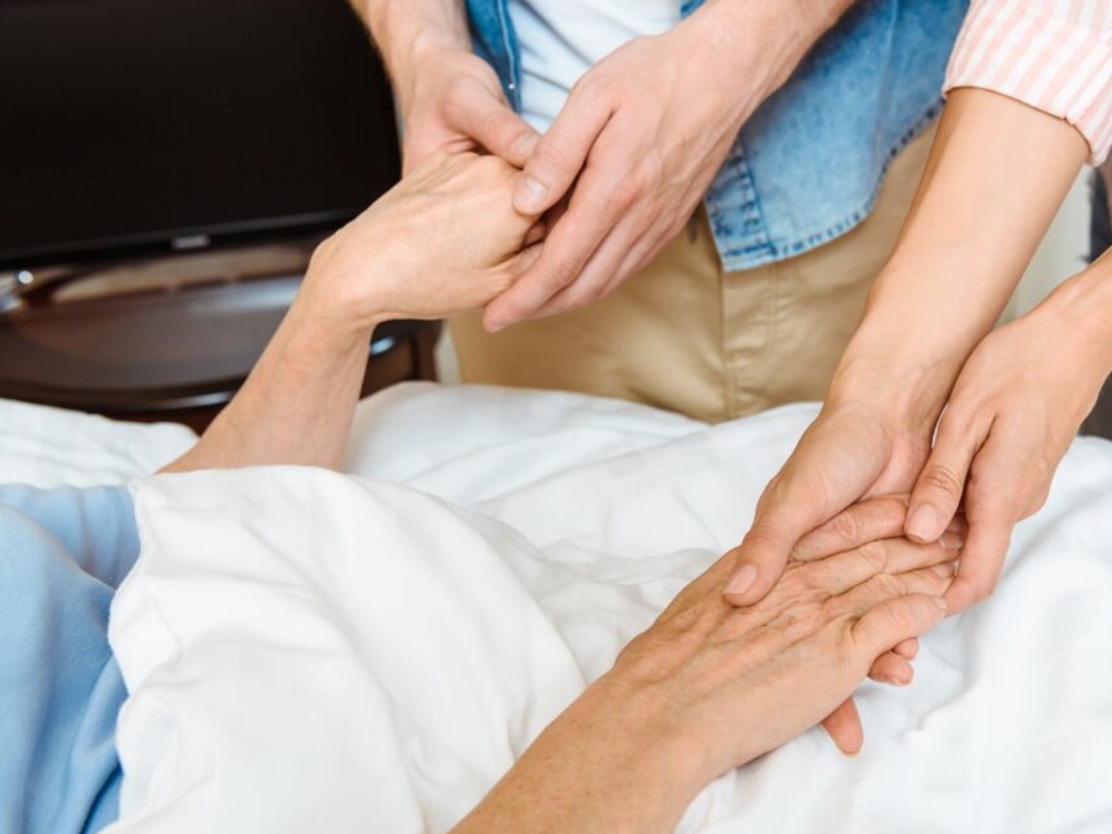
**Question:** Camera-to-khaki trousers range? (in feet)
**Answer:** 4.4 ft

